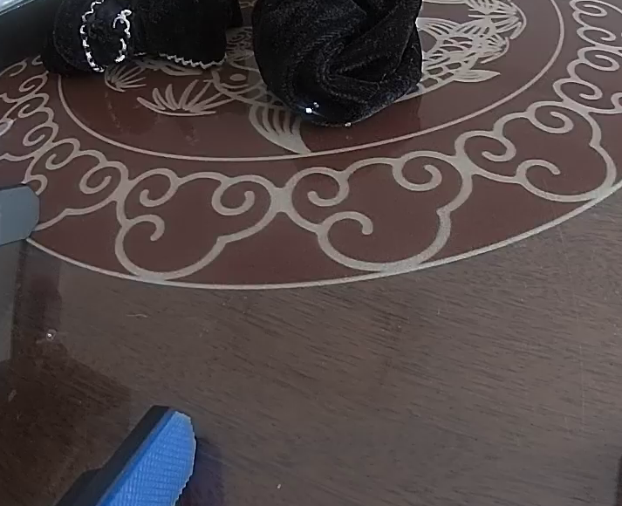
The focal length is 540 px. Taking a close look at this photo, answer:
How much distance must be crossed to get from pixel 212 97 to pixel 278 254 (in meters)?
0.093

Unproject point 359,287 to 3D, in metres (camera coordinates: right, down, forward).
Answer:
(0.014, 0.010, 0.149)

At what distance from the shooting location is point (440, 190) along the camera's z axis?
16.6 cm

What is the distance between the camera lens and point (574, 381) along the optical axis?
12.0cm

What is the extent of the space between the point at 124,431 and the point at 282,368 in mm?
48

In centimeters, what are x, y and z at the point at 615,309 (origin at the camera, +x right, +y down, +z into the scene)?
(8.3, 1.6, 13.0)

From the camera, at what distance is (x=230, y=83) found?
0.223 m

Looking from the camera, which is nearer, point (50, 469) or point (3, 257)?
point (50, 469)

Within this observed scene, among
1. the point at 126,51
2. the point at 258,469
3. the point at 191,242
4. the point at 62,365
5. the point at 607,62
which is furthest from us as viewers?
the point at 126,51

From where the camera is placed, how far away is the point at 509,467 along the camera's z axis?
111 mm

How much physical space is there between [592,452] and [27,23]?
12.82 inches

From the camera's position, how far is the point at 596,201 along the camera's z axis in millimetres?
154

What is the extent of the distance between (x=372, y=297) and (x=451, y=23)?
0.156 meters

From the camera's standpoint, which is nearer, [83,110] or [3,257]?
[3,257]

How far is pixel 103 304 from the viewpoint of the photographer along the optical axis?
161 mm

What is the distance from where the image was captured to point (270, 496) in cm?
11.8

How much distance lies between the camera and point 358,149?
7.24 inches

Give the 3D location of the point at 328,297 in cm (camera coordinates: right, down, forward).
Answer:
(0.5, 1.2, 14.9)

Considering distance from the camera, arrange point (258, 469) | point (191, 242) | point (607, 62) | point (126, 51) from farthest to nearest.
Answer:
point (126, 51)
point (607, 62)
point (191, 242)
point (258, 469)

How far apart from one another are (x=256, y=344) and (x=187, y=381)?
22 mm

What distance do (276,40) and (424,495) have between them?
0.146 meters

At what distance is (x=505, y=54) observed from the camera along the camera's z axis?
0.688ft
